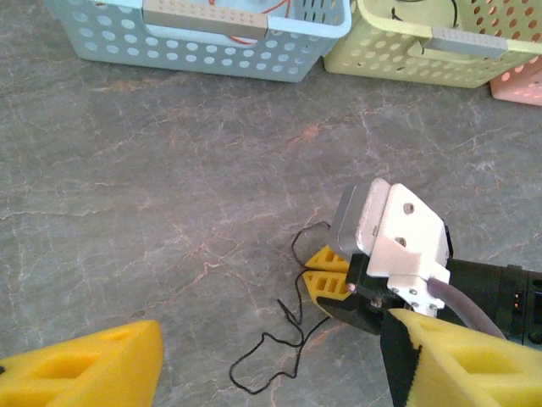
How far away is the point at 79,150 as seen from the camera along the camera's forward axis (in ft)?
0.826

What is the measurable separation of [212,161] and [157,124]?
0.054 meters

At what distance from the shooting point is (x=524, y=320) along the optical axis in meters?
0.168

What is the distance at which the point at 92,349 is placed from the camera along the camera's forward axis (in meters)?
0.072

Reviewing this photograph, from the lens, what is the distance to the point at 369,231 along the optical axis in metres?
0.159

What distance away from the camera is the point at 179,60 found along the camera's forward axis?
26.9 centimetres

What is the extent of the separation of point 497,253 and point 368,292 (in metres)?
0.258

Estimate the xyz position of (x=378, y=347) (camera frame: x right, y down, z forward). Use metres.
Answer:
(0.094, 0.121, 0.279)

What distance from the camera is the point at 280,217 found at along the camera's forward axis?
283 millimetres

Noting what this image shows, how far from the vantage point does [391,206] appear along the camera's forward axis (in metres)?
0.162

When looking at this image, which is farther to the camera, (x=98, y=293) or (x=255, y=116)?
(x=255, y=116)

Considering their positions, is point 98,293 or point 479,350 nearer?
point 479,350

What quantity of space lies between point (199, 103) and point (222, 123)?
1.03 inches

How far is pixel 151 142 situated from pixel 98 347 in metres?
0.218

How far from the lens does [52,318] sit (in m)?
0.223

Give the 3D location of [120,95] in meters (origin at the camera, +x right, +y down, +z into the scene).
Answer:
(-0.119, -0.089, 0.270)

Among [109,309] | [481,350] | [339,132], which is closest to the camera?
[481,350]

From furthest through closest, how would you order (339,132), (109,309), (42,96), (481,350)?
(339,132) → (42,96) → (109,309) → (481,350)

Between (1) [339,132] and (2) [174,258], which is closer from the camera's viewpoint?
(2) [174,258]

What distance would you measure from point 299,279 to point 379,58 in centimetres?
21.3

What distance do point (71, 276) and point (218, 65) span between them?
0.199 m

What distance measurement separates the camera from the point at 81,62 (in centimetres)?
26.7

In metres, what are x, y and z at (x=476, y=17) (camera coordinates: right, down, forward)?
(0.241, -0.215, 0.380)
